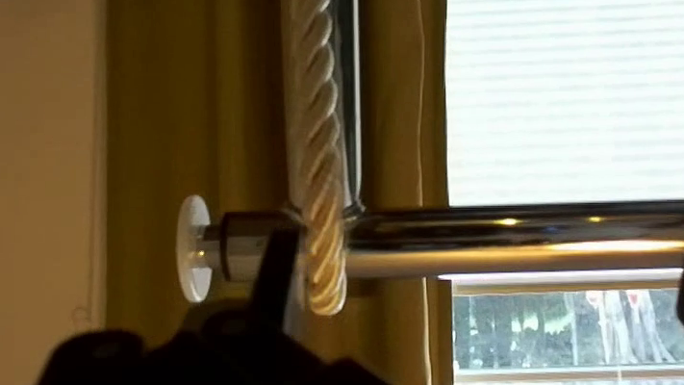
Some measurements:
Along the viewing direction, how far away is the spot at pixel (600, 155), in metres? 1.092 m
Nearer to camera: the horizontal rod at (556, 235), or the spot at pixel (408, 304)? the horizontal rod at (556, 235)
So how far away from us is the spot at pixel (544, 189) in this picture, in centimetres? 109.3 cm
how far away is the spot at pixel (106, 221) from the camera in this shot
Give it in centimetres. 111.8 cm
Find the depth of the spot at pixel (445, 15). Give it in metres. 1.045 m
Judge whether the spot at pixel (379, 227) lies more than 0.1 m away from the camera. yes
